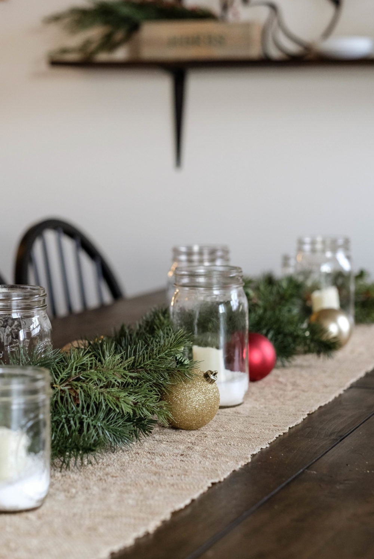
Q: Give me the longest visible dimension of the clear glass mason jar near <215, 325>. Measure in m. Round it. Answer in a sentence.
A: I'd put the clear glass mason jar near <215, 325> at 0.2 m.
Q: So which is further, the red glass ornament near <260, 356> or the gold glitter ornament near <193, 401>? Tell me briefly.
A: The red glass ornament, by depth.
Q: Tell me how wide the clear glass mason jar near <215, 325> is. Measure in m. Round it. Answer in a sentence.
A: It's about 0.1 m across.
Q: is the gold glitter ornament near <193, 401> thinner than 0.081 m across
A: Yes.
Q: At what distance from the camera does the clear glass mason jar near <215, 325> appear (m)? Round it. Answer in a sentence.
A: The clear glass mason jar near <215, 325> sits about 1.3 m away.
